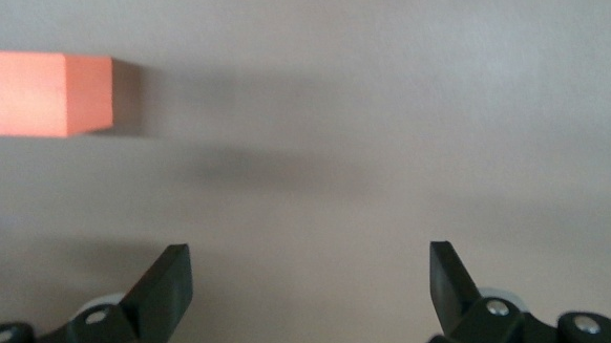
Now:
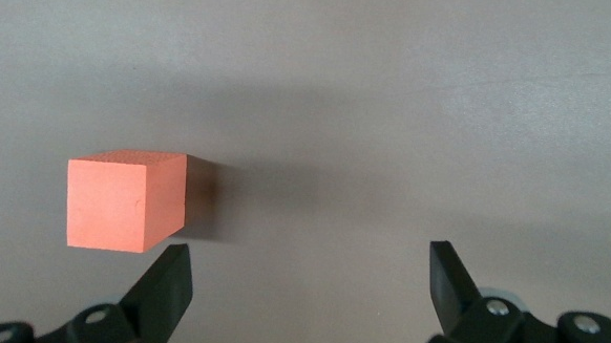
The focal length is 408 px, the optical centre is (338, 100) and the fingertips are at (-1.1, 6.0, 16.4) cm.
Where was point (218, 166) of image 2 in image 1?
[144, 67]
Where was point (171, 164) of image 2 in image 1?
[93, 61]
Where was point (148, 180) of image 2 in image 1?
[67, 69]
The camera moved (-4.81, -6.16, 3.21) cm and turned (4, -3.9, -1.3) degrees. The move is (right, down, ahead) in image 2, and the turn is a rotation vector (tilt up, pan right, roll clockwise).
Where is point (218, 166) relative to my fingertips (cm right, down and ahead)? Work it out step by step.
Match in image 1: (144, 67)
Lens distortion: small
Corrected for the turn = (144, 67) rotated by (-4, 3.9, 1.3) degrees = (178, 92)
Shift in y = 92 − 166 = -74 px
Pixels from centre = 92 − 100 = -8 px
Depth = (focal length × move down − pixels from centre × move ahead) / shift = (408 × (-6.16) − (-8) × 3.21) / (-74) = (-2513.28 − (-25.68)) / (-74) = -2487.6 / (-74) = 33.6 cm
Right of the camera = (x − centre x) × depth / focal length = (218 − 338) × 33.6 / 408 = -9.9 cm
Down from the camera = (y − centre y) × depth / focal length = (166 − 100) × 33.6 / 408 = 5.4 cm
Offset = (right, down, depth) − fingertips = (-9.9, 5.4, 33.6) − (-1.1, 6.0, 16.4) = (-8.8, -0.6, 17.2) cm
Would closing now pinch that exact spot? no
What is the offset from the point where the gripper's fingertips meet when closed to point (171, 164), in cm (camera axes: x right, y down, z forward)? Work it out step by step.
Match in image 1: (93, 61)
Lens distortion: small
Corrected for the turn = (93, 61) rotated by (-4, 3.9, 1.3) degrees = (131, 86)
Shift in y = 86 − 164 = -78 px
Pixels from centre = 86 − 100 = -14 px
Depth = (focal length × move down − pixels from centre × move ahead) / shift = (408 × (-6.16) − (-14) × 3.21) / (-78) = (-2513.28 − (-44.94)) / (-78) = -2468.34 / (-78) = 31.6 cm
Right of the camera = (x − centre x) × depth / focal length = (171 − 338) × 31.6 / 408 = -12.9 cm
Down from the camera = (y − centre y) × depth / focal length = (164 − 100) × 31.6 / 408 = 5.0 cm
Offset = (right, down, depth) − fingertips = (-12.9, 5.0, 31.6) − (-1.1, 6.0, 16.4) = (-11.8, -1.0, 15.2) cm
Would closing now pinch that exact spot? no
